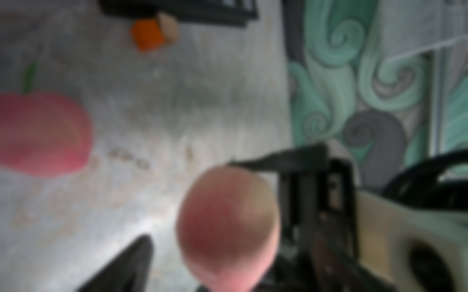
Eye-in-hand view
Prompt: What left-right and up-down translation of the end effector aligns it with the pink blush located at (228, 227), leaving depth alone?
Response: 2 mm to the left and 7 mm up

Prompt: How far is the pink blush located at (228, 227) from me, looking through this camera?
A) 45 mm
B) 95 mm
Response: B

